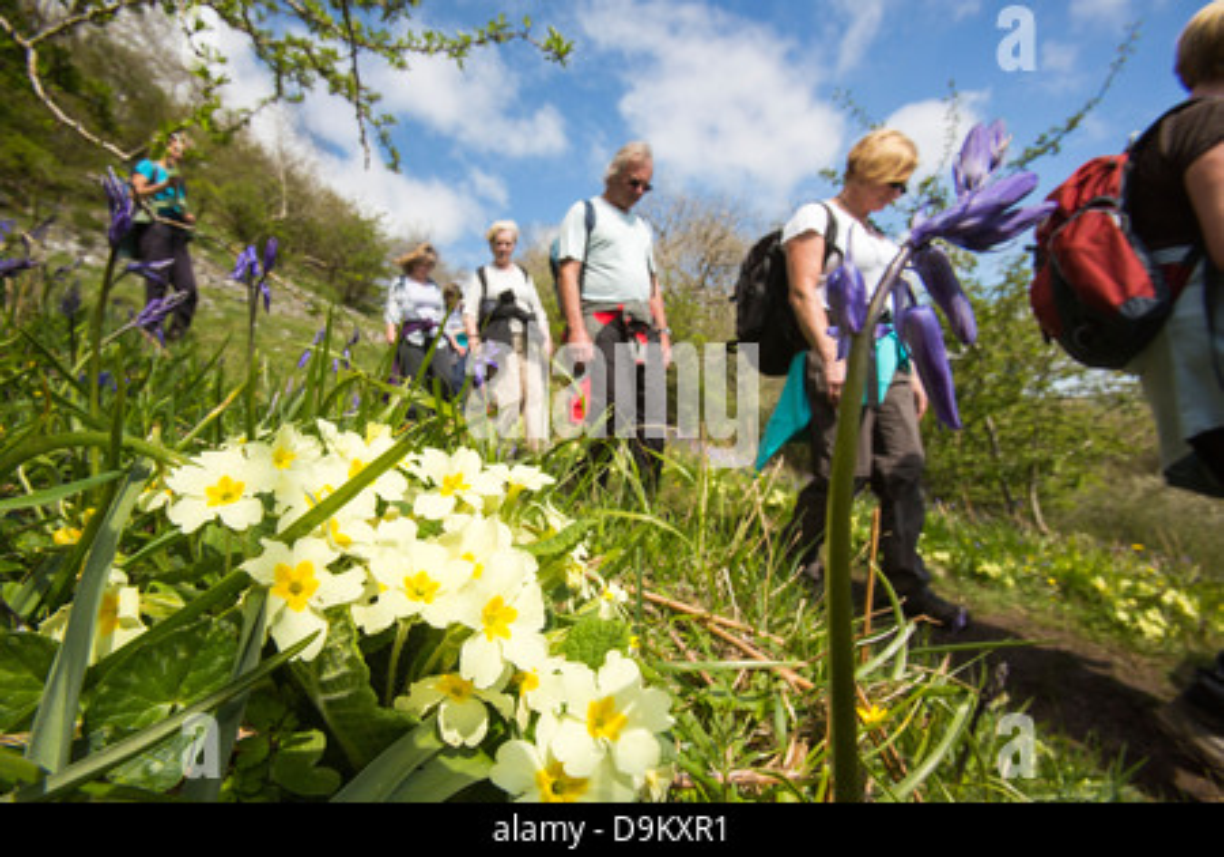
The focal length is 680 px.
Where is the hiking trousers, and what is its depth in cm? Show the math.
Location: (877, 472)
Opposite edges: (814, 360), (898, 594)
Apparent size = √((898 - 814)² + (594 - 360)²) = 249 px
Real size ≈ 79.5 cm
Distance from the camera = focal length · real size / apparent size = 680 · 79.5 / 249 = 217.1 cm
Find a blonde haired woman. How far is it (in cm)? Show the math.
Location: (893, 365)
Opposite edges: (850, 153), (909, 610)
Apparent size = √((909 - 850)² + (610 - 153)²) = 461 px
Real size ≈ 144.9 cm
Distance from the camera = focal length · real size / apparent size = 680 · 144.9 / 461 = 213.7 cm
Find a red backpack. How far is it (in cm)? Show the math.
Location: (1102, 267)
Opposite edges: (1097, 159), (1108, 368)
Apparent size = √((1108 - 1097)² + (368 - 159)²) = 209 px
Real size ≈ 47.7 cm
Distance from the camera = focal length · real size / apparent size = 680 · 47.7 / 209 = 155.2 cm
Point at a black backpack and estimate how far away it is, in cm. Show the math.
Location: (773, 300)
Opposite edges: (760, 371), (822, 202)
Apparent size = √((822 - 760)² + (371 - 202)²) = 180 px
Real size ≈ 60.8 cm
Distance from the camera = focal length · real size / apparent size = 680 · 60.8 / 180 = 229.7 cm
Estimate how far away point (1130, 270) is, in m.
1.502
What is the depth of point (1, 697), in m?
0.642
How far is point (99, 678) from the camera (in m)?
0.656
